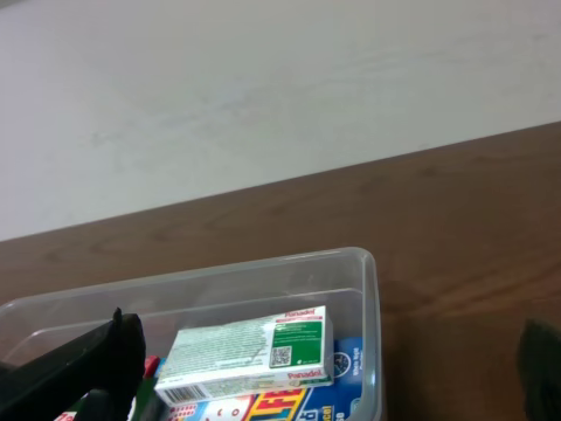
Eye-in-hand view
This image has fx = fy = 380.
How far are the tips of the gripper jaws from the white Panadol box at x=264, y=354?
~0.171 m

